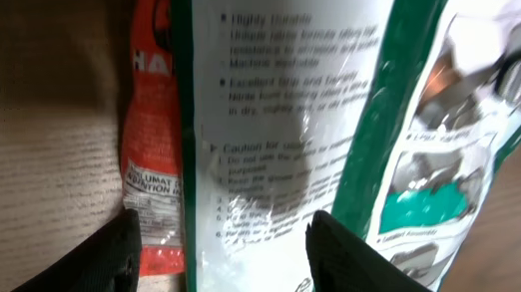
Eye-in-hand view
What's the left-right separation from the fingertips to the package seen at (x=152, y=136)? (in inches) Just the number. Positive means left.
0.8
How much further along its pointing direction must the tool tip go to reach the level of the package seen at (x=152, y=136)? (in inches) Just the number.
0.7
